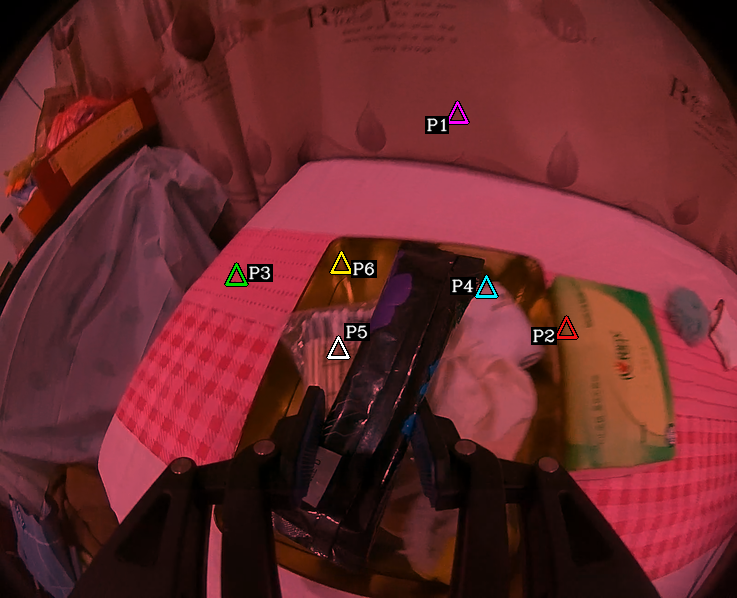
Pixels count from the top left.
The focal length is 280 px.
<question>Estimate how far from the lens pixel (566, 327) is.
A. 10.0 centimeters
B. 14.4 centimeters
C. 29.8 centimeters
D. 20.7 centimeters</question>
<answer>B.</answer>
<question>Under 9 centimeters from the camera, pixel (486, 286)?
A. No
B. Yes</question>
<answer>A.</answer>
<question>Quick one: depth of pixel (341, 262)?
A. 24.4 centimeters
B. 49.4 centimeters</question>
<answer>A.</answer>
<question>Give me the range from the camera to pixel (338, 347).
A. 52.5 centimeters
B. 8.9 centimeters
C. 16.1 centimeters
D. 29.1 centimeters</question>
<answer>C.</answer>
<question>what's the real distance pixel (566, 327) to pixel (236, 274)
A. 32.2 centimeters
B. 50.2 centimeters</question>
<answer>A.</answer>
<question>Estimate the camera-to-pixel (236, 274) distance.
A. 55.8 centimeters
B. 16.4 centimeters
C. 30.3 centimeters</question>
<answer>C.</answer>
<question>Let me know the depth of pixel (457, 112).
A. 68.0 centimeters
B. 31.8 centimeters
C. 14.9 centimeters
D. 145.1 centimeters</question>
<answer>B.</answer>
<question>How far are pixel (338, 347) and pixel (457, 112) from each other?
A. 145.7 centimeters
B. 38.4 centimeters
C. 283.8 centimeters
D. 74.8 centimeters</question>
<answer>B.</answer>
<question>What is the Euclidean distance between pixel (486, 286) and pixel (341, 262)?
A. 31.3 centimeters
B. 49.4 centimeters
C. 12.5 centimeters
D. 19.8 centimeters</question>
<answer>C.</answer>
